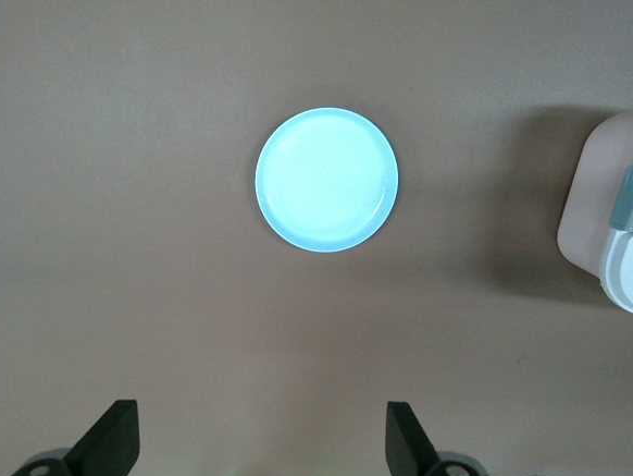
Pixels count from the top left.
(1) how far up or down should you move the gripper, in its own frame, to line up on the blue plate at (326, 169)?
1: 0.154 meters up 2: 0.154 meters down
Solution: 1
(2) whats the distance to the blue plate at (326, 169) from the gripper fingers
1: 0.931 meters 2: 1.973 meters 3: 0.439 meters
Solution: 3
